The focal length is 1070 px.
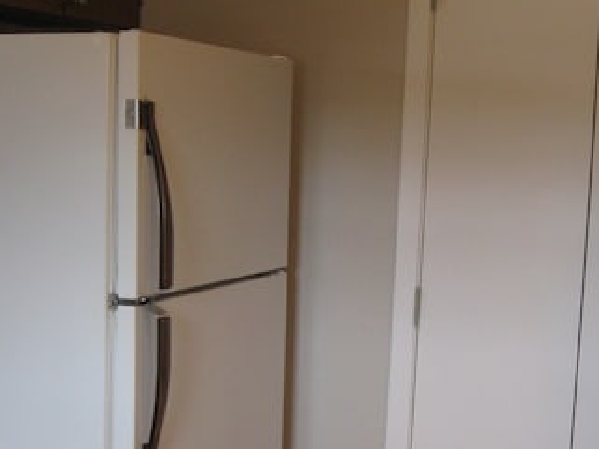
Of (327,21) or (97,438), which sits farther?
(327,21)

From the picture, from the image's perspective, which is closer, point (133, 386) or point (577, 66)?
point (133, 386)

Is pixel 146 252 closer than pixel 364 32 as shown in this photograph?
Yes

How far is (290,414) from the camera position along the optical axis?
2.82m

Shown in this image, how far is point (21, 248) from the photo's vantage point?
6.84 ft

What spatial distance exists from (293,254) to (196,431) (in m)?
0.67

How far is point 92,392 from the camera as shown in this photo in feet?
6.71

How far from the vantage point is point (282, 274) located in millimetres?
2629

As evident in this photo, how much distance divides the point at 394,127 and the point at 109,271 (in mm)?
979

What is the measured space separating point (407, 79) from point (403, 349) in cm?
68

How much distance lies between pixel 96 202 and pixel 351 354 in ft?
3.26

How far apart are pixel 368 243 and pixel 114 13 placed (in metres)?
0.87

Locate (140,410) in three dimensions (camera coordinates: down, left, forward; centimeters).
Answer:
(36, 31, 205)

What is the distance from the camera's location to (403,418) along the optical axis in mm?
2721

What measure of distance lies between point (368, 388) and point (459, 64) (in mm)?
854

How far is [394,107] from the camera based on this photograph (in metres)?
2.72

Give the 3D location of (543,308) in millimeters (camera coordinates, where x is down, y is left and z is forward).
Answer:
(206, -600, 2620)

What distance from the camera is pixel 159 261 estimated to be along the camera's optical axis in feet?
6.78

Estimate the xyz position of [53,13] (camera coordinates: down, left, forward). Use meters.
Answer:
(-0.48, 0.56, 2.47)

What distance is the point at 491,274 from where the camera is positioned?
2655mm

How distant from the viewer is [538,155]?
2614mm
